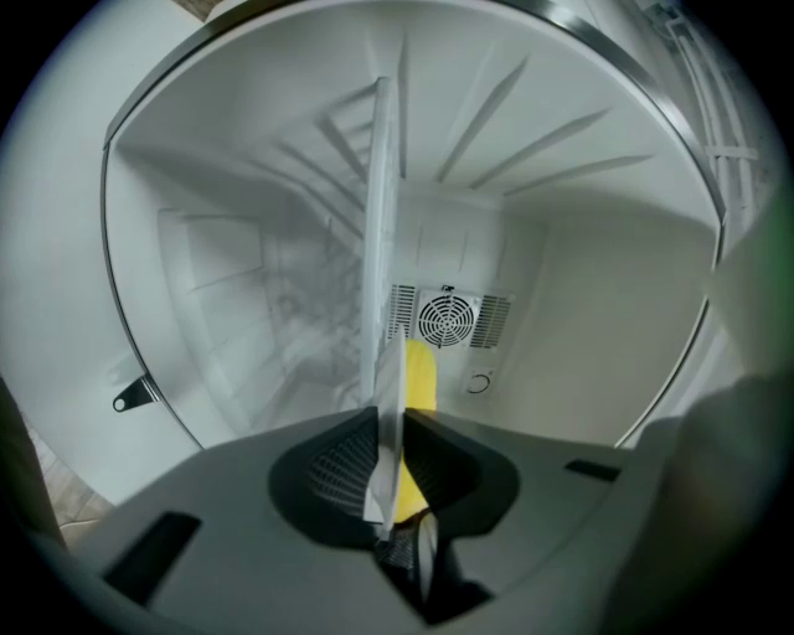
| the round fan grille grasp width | 8.1 centimetres |
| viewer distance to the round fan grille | 25.4 centimetres |
